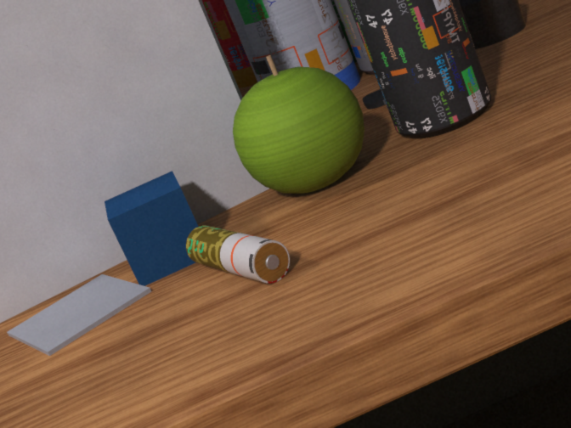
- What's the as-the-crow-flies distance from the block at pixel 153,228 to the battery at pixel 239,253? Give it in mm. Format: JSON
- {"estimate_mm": 67}
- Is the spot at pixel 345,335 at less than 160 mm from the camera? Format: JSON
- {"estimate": false}
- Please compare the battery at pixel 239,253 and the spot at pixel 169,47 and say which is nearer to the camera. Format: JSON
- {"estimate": "battery at pixel 239,253"}
